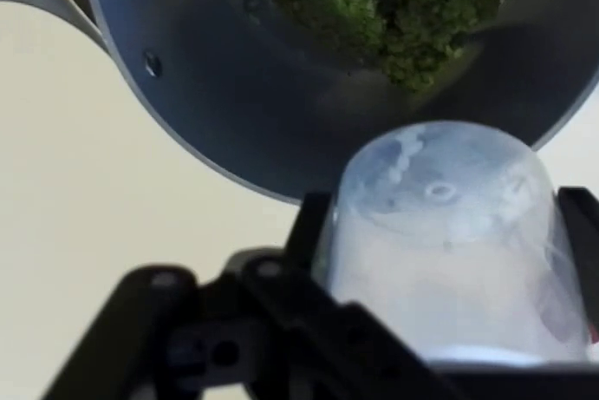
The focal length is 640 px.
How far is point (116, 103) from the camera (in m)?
0.406
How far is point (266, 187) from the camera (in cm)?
27.6
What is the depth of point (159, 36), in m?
0.286
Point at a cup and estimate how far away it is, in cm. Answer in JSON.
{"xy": [457, 257], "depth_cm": 13.1}
